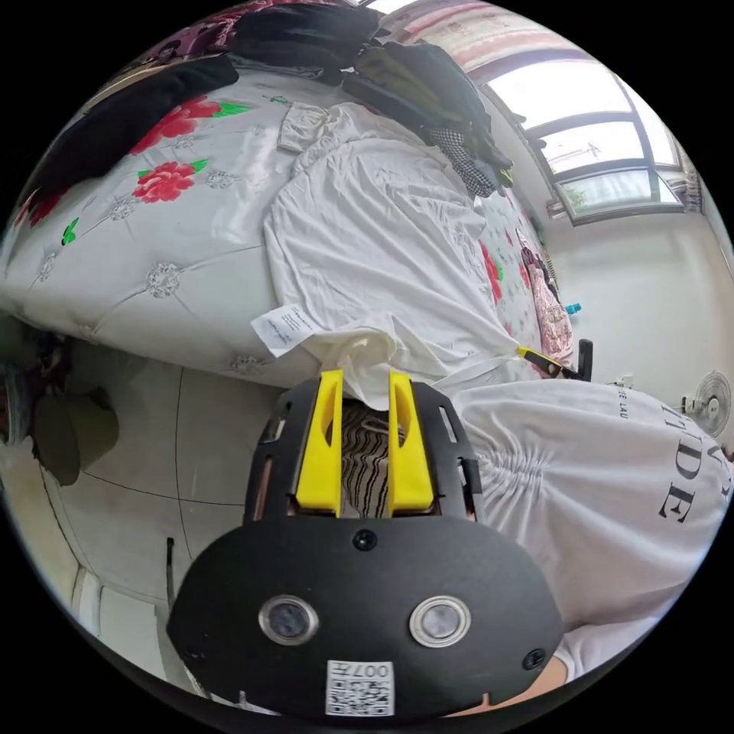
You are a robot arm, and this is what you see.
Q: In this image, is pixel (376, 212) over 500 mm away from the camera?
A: No.
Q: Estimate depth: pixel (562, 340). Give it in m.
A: 0.803 m or so.
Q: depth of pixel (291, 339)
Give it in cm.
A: 17.2 cm or so.
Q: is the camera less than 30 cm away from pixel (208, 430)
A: No.
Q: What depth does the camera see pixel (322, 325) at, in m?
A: It's about 0.209 m away.
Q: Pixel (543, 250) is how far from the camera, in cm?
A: About 146.4 cm from the camera.
